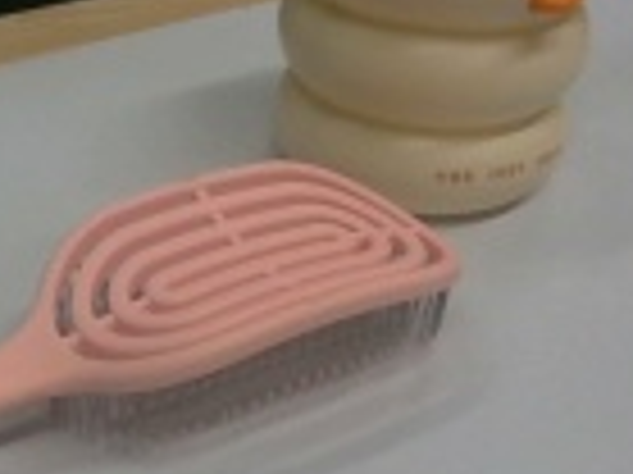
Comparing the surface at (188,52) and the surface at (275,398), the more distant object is the surface at (188,52).
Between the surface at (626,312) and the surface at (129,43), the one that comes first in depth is the surface at (626,312).
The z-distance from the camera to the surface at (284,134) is 358 mm.
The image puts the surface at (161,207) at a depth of 276 mm.
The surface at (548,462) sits 253 mm from the camera.
